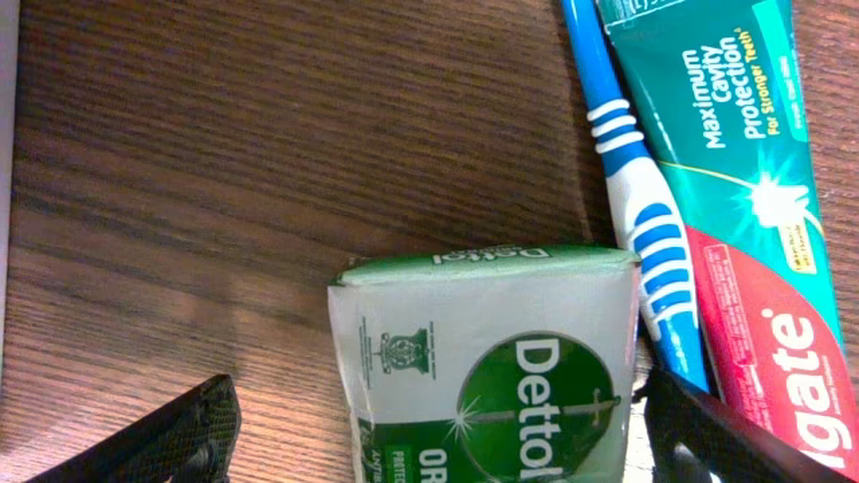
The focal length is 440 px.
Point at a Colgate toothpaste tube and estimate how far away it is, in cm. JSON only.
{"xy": [705, 51], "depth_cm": 8.3}
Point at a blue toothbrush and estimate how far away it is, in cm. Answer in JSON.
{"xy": [646, 213], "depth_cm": 8.7}
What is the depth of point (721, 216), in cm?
8.4
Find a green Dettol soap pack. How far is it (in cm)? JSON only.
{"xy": [485, 334], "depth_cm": 7.0}
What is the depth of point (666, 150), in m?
0.086
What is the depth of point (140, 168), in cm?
9.9
